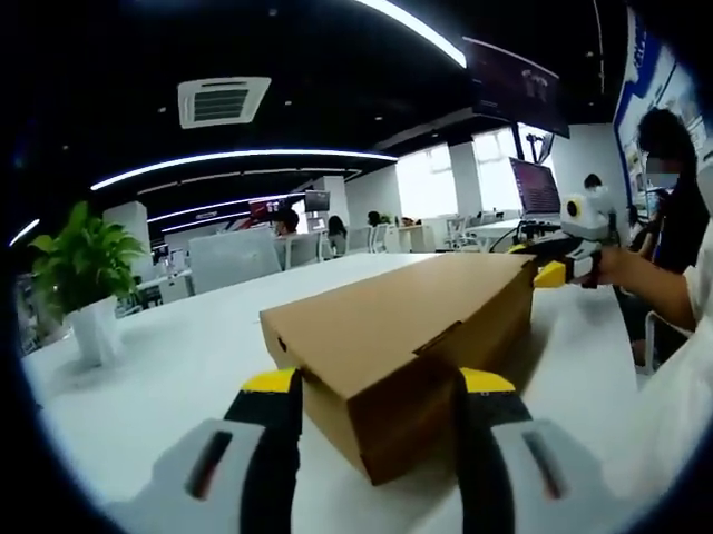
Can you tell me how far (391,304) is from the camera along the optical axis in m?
0.173

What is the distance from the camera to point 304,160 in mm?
4459

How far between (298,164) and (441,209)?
3241 millimetres

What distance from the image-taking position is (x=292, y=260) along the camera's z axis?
83.95 inches

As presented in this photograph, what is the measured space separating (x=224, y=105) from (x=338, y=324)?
2.777 meters

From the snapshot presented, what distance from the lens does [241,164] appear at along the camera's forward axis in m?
3.685

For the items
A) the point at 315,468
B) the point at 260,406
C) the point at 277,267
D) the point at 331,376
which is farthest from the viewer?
the point at 277,267

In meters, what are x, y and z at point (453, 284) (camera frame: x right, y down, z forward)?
(0.070, 0.012, 0.197)

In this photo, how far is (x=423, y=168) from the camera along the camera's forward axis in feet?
15.737

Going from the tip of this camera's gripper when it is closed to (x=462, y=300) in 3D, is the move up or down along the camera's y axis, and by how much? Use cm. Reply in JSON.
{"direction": "up", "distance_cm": 2.9}

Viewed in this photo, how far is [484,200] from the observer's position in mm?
4002

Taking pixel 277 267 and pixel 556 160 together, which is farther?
pixel 556 160

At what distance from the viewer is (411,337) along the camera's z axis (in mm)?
120

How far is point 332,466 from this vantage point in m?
0.120

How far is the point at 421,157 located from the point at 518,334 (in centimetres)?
532.3

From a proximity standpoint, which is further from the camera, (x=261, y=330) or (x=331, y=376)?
(x=261, y=330)

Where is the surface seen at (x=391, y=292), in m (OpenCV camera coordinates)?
(0.015, 0.018, 0.201)

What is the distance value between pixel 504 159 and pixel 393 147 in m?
2.389

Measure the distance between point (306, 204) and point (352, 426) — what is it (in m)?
3.814

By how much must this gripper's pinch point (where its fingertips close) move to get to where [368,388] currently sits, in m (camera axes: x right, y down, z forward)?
(0.000, -0.002, -0.036)

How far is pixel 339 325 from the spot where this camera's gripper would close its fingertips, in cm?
3.3

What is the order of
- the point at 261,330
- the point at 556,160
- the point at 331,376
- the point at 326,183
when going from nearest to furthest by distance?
the point at 331,376
the point at 261,330
the point at 556,160
the point at 326,183

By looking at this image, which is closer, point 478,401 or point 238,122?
point 478,401

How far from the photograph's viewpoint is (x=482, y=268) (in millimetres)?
236

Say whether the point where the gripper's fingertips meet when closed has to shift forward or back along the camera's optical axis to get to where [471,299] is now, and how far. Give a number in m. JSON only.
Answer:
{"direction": "forward", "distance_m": 0.034}

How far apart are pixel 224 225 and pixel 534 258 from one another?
5.964m

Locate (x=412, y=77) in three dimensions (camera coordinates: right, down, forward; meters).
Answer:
(0.499, -2.491, 2.227)
